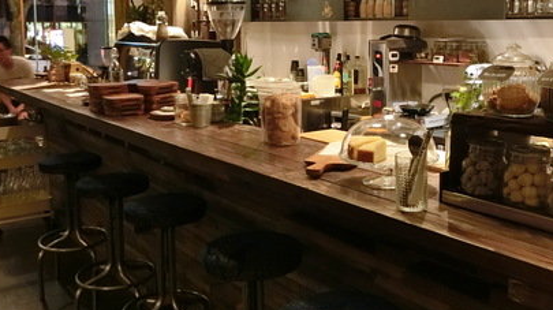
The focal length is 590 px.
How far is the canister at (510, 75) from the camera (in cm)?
160.8
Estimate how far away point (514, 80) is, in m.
1.534
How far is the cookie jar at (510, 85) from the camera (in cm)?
160.8
